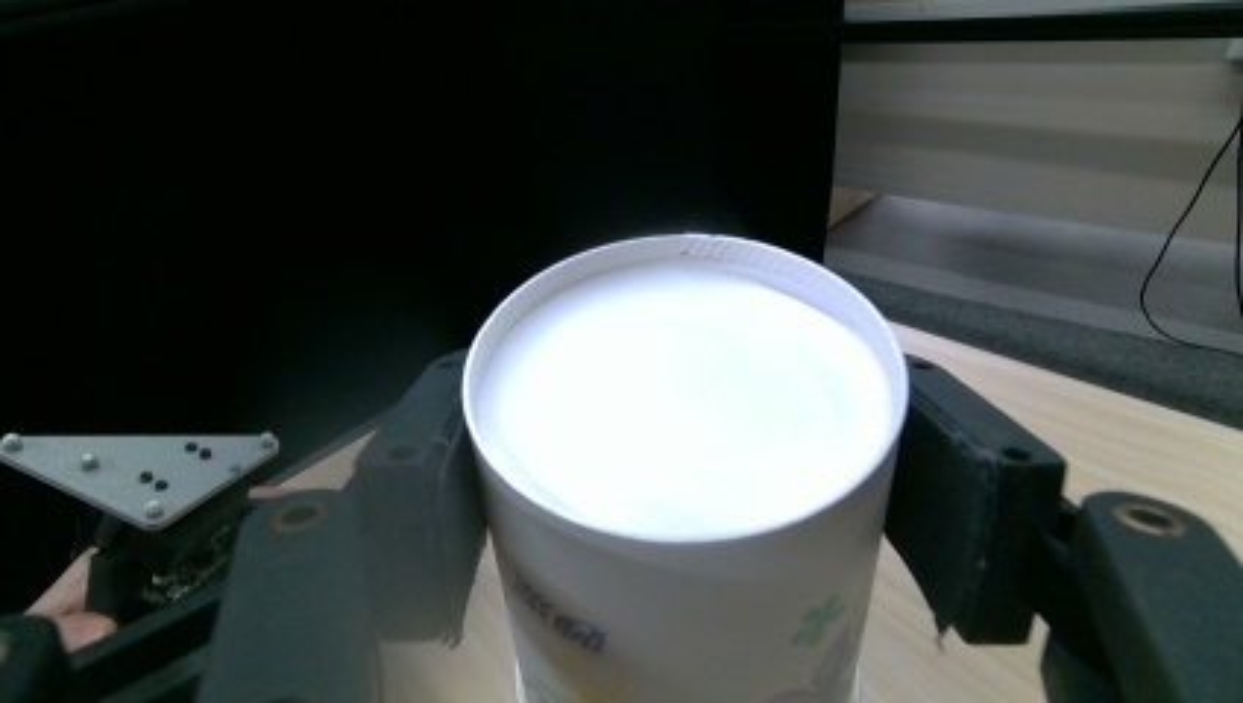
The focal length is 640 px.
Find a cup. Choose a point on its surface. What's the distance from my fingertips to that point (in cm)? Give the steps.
Where the fingertips would meet: pixel (670, 387), depth: about 11.2 cm
Cup: pixel (690, 440), depth: about 7.7 cm
Forward = object depth - fingertip depth = 7.7 - 11.2 = -3.5 cm
Right of the fingertips: about 0.0 cm
Down from the fingertips: about 0.4 cm
Distance = sqrt(forward^2 + right^2 + down^2) = sqrt((-3.5)^2 + 0.0^2 + 0.4^2) = 3.5 cm
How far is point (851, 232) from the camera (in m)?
2.179
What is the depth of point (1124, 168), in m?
1.341
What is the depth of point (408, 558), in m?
0.072
